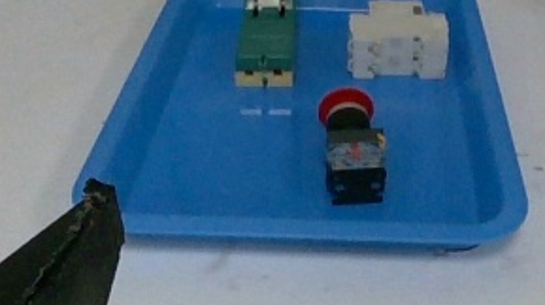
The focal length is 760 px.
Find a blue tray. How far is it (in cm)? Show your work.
Position in the image: (208, 157)
Edges: (118, 102), (505, 114)
Size in pixels = √((505 - 118)² + (114 - 102)²) = 387 px
True size ≈ 25.9 cm
Distance from the camera = focal length · true size / size in pixels = 760 · 25.9 / 387 = 50.9 cm
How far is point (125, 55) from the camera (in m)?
0.616
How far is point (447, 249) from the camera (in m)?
0.435
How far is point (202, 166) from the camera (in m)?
0.497
